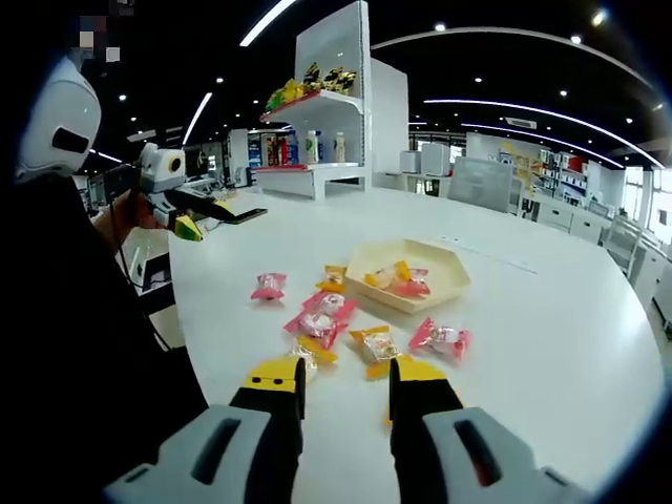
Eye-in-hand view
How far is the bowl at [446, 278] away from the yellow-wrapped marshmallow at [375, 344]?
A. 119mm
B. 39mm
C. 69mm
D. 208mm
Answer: D
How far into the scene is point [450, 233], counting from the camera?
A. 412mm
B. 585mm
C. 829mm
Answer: B
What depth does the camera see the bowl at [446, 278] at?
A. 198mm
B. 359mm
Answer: B
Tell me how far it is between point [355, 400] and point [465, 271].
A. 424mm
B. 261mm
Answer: B
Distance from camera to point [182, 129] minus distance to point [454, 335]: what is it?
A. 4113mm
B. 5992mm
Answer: A
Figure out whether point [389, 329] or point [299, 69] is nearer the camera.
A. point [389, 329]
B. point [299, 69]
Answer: A
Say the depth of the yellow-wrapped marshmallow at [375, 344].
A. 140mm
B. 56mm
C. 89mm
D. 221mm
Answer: D
